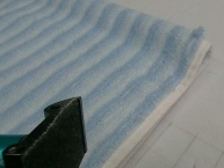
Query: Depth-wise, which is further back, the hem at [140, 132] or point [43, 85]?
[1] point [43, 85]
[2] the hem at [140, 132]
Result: 1
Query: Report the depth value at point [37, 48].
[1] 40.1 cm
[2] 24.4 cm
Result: 2
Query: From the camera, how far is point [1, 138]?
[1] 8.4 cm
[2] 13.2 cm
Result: 1
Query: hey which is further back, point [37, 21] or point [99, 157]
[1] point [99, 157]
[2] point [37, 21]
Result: 2
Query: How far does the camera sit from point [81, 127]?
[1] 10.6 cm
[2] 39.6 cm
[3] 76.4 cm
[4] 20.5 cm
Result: 1
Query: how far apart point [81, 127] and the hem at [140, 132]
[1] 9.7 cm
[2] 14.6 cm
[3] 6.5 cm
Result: 3
